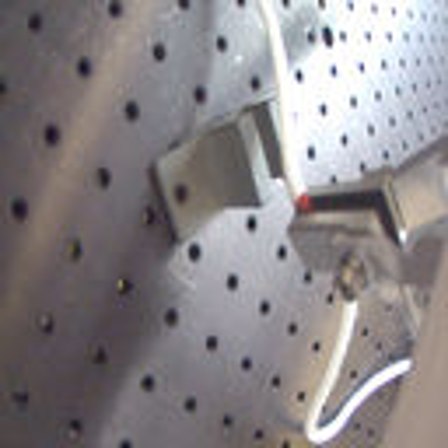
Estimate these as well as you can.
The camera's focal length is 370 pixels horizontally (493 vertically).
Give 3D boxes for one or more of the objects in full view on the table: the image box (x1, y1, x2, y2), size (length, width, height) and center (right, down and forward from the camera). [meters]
metal angle bracket: [154, 102, 280, 242]; [0.050, 0.028, 0.028]; [0.000, -0.017, 0.156] m

